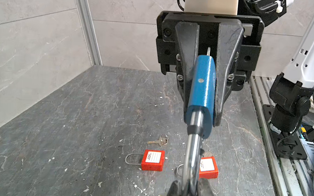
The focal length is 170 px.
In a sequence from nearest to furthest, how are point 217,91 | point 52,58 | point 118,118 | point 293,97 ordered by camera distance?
1. point 217,91
2. point 293,97
3. point 118,118
4. point 52,58

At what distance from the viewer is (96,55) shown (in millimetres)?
898

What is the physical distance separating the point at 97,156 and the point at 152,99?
0.245m

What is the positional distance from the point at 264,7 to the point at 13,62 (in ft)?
2.224

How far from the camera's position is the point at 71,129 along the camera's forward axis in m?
0.529

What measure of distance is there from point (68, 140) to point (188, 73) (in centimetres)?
46.1

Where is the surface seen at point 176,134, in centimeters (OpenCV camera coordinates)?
(5.9, 9.2, 47.6)

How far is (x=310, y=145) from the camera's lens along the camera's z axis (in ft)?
1.285

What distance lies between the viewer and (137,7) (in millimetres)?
739

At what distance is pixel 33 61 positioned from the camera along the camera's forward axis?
2.131 ft

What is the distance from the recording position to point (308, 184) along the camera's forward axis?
1.036ft

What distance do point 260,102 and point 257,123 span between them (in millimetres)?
106

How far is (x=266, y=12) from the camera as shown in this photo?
0.208 meters

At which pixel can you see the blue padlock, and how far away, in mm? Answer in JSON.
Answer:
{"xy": [203, 86], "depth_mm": 90}

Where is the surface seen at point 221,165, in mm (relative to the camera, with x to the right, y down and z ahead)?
(150, 144, 382)

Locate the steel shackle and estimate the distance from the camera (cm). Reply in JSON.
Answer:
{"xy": [192, 155], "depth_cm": 8.4}

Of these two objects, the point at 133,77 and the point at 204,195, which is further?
the point at 133,77

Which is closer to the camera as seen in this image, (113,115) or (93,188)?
(93,188)

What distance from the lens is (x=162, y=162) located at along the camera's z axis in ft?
1.282
